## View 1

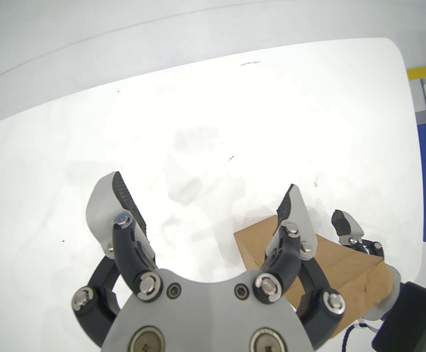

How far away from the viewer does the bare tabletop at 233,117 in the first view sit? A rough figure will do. 24 cm.
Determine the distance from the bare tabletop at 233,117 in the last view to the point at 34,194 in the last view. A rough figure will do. 31 cm.
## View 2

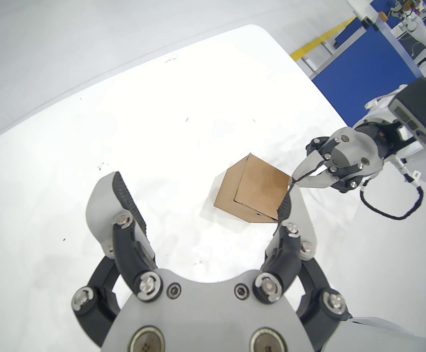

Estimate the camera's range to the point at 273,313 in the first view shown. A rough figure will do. 5 cm.
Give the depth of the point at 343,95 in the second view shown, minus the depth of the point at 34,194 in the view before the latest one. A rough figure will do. 61 cm.
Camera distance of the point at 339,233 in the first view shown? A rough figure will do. 22 cm.
